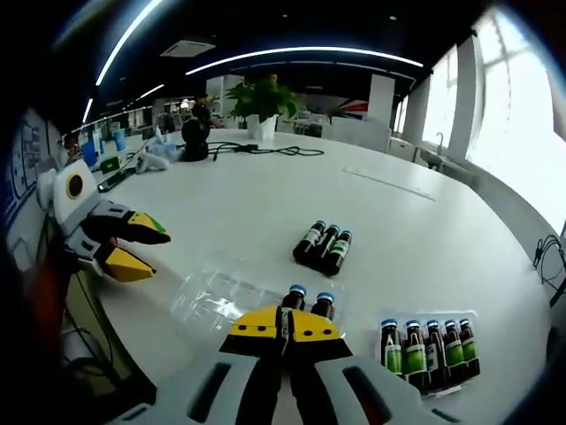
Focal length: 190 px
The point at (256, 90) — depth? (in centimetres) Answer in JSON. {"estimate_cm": 68.0}
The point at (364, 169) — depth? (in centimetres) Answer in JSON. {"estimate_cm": 55.5}
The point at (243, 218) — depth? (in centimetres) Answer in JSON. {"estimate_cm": 26.3}
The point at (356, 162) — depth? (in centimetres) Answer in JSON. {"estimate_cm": 62.1}
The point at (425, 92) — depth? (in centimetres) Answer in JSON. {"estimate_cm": 272.4}
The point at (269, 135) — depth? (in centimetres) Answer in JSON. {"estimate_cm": 88.6}
